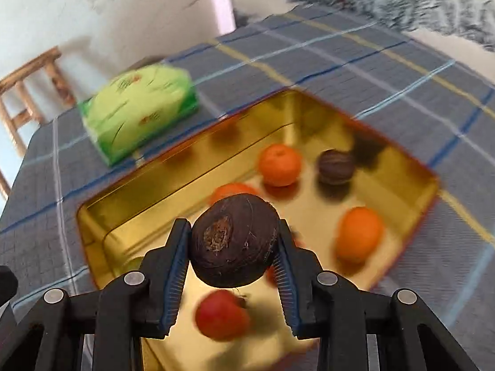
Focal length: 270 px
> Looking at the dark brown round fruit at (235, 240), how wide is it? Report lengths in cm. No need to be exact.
I'd say 4 cm.
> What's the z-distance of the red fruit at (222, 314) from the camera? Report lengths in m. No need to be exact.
I'd say 0.14 m.
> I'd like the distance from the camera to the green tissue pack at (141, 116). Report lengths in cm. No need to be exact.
Close to 28 cm.
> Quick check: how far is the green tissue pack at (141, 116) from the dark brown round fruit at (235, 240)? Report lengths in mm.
Around 221 mm.
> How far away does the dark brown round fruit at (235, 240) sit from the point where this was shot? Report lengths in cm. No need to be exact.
About 10 cm from the camera.
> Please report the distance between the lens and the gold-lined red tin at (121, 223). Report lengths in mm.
Around 231 mm.
